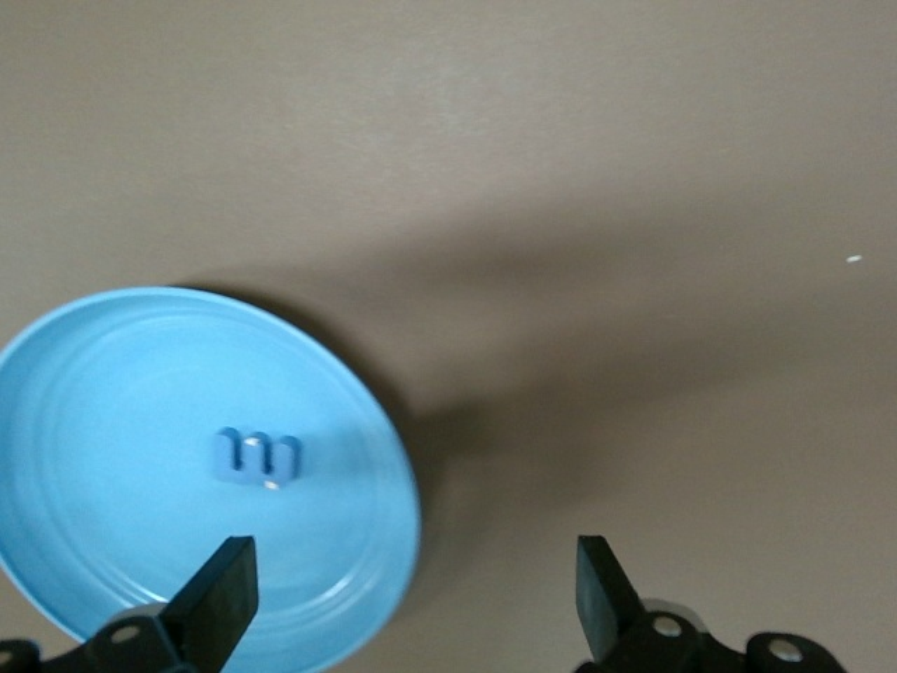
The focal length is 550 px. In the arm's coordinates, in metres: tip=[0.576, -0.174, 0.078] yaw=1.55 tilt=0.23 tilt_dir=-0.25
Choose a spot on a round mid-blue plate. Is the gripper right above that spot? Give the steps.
Round mid-blue plate: pixel (129, 389)
Where the gripper would land: (439, 422)
Offset right in the image ≈ -0.139 m
Offset up in the image ≈ 0.018 m
Image right, in the arm's axes = (cos(yaw), sin(yaw)) = (cos(1.55), sin(1.55)) = (0.021, 1.000)
Image up, in the arm's axes = (-sin(yaw), cos(yaw)) = (-1.000, 0.021)
Move = offset right × image right + offset up × image up = -0.139 × (0.021, 1.000) + 0.018 × (-1.000, 0.021) = (-0.021, -0.139) m
Target = tip + move = (0.576, -0.174) + (-0.021, -0.139) = (0.555, -0.313) m
Distance to move = √((-0.021)² + (-0.139)²) = 0.141 m
Lined up (within 0.02 m)? 0.141 ≥ 0.02, so no
